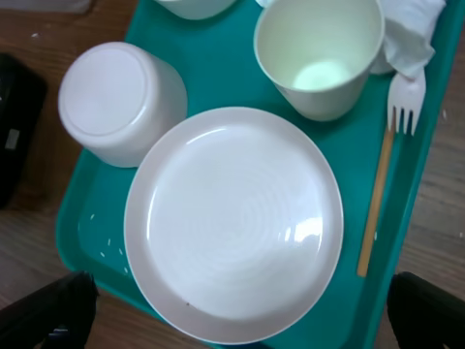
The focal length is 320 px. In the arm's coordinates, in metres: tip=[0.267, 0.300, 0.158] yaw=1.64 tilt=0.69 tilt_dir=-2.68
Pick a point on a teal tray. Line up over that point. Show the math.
Teal tray: pixel (206, 47)
Going straight down, the gripper lands at: (303, 257)
Error right in the image ≈ -0.090 m
Error up in the image ≈ 0.200 m
Image right, in the arm's axes = (cos(yaw), sin(yaw)) = (cos(1.64), sin(1.64)) = (-0.069, 0.998)
Image up, in the arm's axes = (-sin(yaw), cos(yaw)) = (-0.998, -0.069)
Move = error right * image right + error up * image up = -0.090 * (-0.069, 0.998) + 0.200 * (-0.998, -0.069) = (-0.193, -0.104) m
New position = tip + move = (0.267, 0.300) + (-0.193, -0.104) = (0.074, 0.196) m
Distance to move = sqrt((-0.193)^2 + (-0.104)^2) = 0.219 m
Lined up already (within 0.02 m)? 0.219 >= 0.02, so no
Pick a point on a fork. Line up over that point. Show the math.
Fork: pixel (406, 91)
Going straight down, the gripper lands at: (303, 257)
Error right in the image ≈ 0.080 m
Error up in the image ≈ 0.122 m
Image right, in the arm's axes = (cos(yaw), sin(yaw)) = (cos(1.64), sin(1.64)) = (-0.069, 0.998)
Image up, in the arm's axes = (-sin(yaw), cos(yaw)) = (-0.998, -0.069)
Move = error right * image right + error up * image up = 0.080 * (-0.069, 0.998) + 0.122 * (-0.998, -0.069) = (-0.127, 0.071) m
New position = tip + move = (0.267, 0.300) + (-0.127, 0.071) = (0.140, 0.371) m
Distance to move = sqrt((-0.127)^2 + 0.071^2) = 0.145 m
Lined up already (within 0.02 m)? 0.145 >= 0.02, so no
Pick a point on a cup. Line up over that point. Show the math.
Cup: pixel (122, 92)
Going straight down, the gripper lands at: (303, 257)
Error right in the image ≈ -0.141 m
Error up in the image ≈ 0.133 m
Image right, in the arm's axes = (cos(yaw), sin(yaw)) = (cos(1.64), sin(1.64)) = (-0.069, 0.998)
Image up, in the arm's axes = (-sin(yaw), cos(yaw)) = (-0.998, -0.069)
Move = error right * image right + error up * image up = -0.141 * (-0.069, 0.998) + 0.133 * (-0.998, -0.069) = (-0.123, -0.150) m
New position = tip + move = (0.267, 0.300) + (-0.123, -0.150) = (0.144, 0.150) m
Distance to move = sqrt((-0.123)^2 + (-0.150)^2) = 0.194 m
Lined up already (within 0.02 m)? 0.194 >= 0.02, so no
